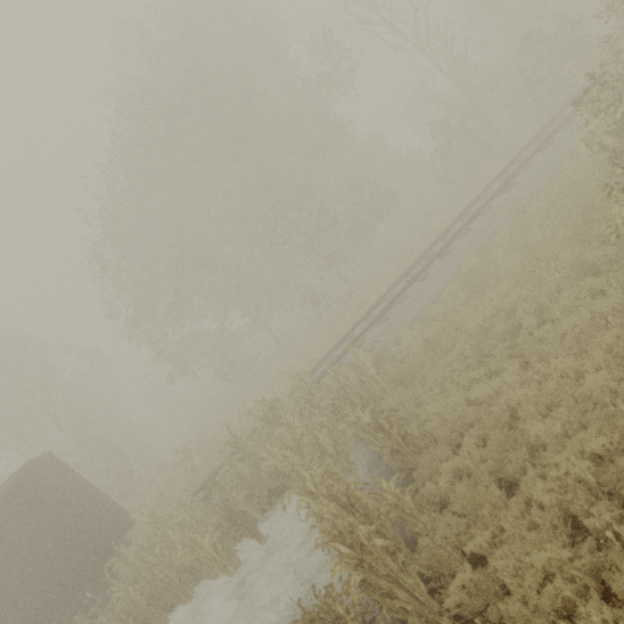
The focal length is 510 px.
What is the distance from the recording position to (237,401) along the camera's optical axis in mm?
27363

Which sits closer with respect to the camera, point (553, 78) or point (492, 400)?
point (492, 400)

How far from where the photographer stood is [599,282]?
8843mm

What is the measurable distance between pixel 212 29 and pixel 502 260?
86.5 ft

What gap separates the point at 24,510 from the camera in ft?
49.8

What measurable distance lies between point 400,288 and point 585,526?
42.5 feet

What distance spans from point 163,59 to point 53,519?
21.7 meters

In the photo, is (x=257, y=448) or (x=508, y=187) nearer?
(x=257, y=448)

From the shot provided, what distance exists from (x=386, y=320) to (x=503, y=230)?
456 centimetres

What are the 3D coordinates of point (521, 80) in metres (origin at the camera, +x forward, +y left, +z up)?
(23.28, -9.58, 10.44)

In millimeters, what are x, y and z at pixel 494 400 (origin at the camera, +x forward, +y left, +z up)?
(9215, -3421, -1668)

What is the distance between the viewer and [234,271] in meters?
25.5

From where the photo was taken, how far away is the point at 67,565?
50.6 ft

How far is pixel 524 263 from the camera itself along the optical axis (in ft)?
38.2

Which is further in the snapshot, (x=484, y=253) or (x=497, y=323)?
(x=484, y=253)

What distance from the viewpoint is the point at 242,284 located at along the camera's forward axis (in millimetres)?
25869

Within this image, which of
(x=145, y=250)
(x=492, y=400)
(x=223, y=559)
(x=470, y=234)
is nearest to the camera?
(x=492, y=400)

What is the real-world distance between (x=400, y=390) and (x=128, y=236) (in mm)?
19115

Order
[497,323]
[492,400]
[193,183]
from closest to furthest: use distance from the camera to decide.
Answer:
[492,400]
[497,323]
[193,183]

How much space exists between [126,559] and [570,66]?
24.5m

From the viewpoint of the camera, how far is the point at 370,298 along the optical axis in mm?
22412

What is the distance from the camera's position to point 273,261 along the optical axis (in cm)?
2878

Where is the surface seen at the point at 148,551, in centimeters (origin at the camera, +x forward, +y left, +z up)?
(1417, 452, -674)
